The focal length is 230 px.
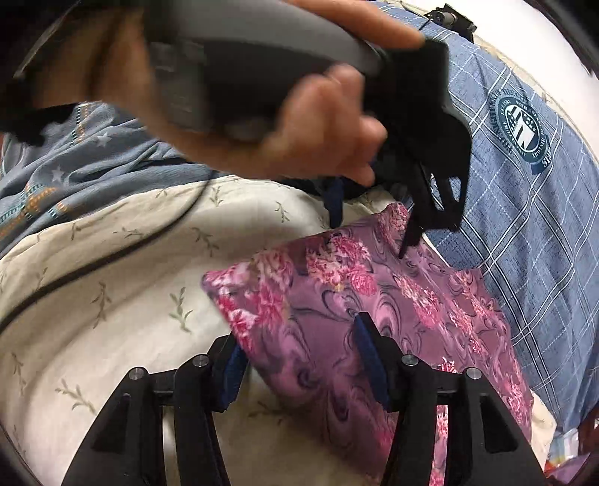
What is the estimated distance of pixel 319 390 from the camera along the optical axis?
9.9 cm

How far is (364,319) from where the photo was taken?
0.12 meters

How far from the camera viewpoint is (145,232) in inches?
4.75

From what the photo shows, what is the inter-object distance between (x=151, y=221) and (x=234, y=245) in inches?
2.38

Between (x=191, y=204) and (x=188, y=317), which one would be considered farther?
(x=191, y=204)

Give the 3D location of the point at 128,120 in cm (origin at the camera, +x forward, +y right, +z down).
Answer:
(16.5, -18.8, -14.6)

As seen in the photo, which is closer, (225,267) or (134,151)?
(225,267)

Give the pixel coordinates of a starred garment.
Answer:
[75,168]

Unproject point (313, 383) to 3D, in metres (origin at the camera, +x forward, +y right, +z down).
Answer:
(0.101, 0.006, 0.063)

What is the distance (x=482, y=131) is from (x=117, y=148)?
47.8cm

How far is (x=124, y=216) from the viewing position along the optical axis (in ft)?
0.39

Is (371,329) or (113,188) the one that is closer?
(371,329)

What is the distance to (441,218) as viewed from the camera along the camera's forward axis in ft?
0.45

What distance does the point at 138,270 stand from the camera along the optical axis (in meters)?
0.10

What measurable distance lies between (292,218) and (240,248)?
2.35 inches

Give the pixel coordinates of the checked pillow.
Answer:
(524, 224)

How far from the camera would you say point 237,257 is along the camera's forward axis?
0.459ft

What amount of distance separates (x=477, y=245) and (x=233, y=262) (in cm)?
32.9

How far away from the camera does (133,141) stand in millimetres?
161

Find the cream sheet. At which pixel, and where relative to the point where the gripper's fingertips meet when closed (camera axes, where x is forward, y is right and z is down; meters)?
(112,280), offset (-0.038, -0.102, -0.023)
